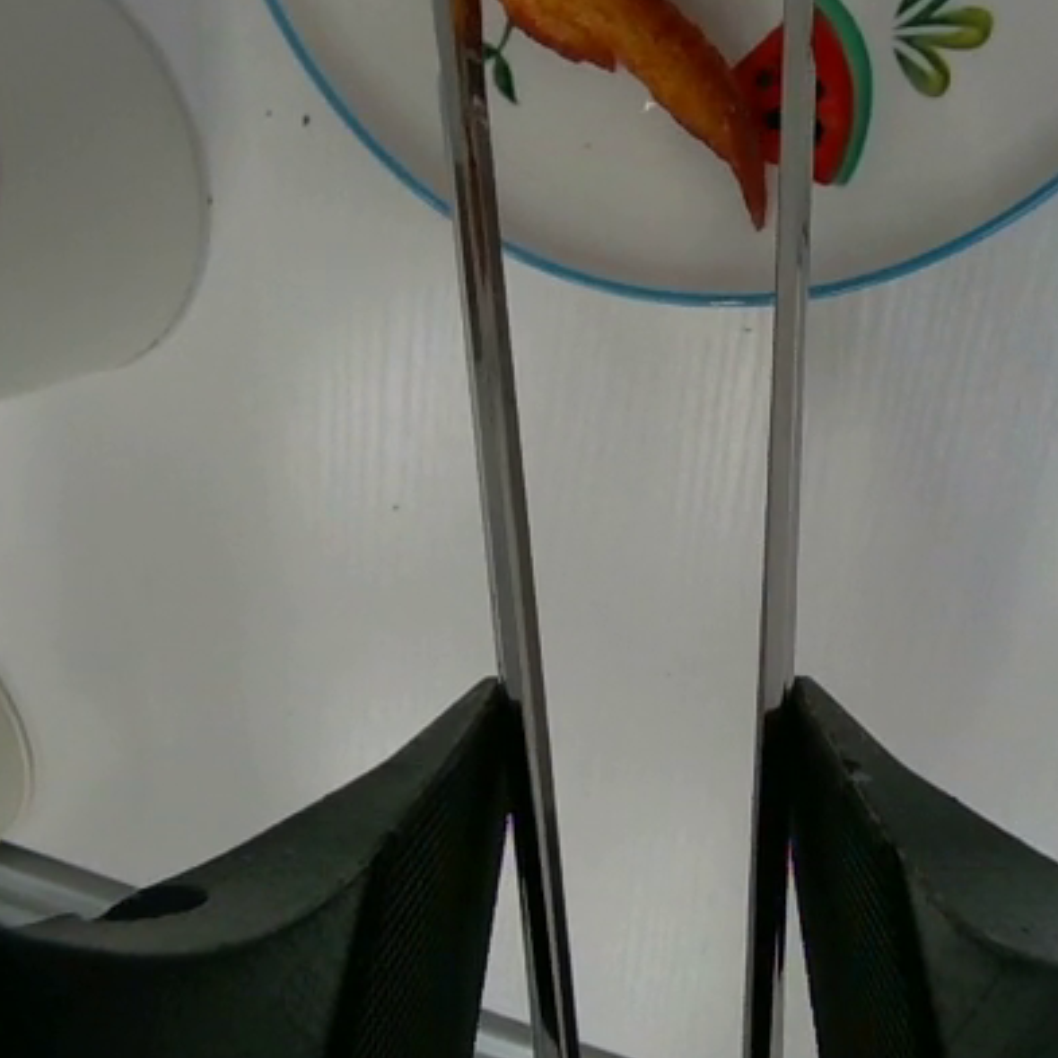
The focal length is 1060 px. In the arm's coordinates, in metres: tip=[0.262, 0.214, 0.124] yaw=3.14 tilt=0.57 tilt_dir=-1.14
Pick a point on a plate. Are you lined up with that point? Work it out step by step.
Plate: at (1002, 33)
Going straight down, the gripper lands at: (769, 486)
Offset right in the picture ≈ 0.041 m
Offset up in the picture ≈ 0.094 m
Picture right, in the arm's axes = (cos(yaw), sin(yaw)) = (cos(3.14), sin(3.14)) = (-1.000, 0.002)
Picture up, in the arm's axes = (-sin(yaw), cos(yaw)) = (-0.002, -1.000)
Move = offset right × picture right + offset up × picture up = 0.041 × (-1.000, 0.002) + 0.094 × (-0.002, -1.000) = (-0.041, -0.094) m
New position = tip + move = (0.262, 0.214) + (-0.041, -0.094) = (0.221, 0.120) m
Length of the move = √((-0.041)² + (-0.094)²) = 0.103 m
Lined up (within 0.02 m)? 0.103 ≥ 0.02, so no
